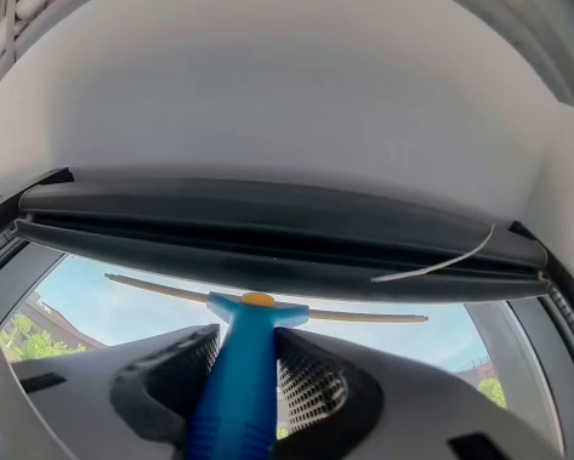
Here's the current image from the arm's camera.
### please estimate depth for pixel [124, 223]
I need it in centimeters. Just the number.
10.3

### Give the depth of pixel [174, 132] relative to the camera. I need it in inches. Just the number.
7.0

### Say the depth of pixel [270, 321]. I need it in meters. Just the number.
0.105

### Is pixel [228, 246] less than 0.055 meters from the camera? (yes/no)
no

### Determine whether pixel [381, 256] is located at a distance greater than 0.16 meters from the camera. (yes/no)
no

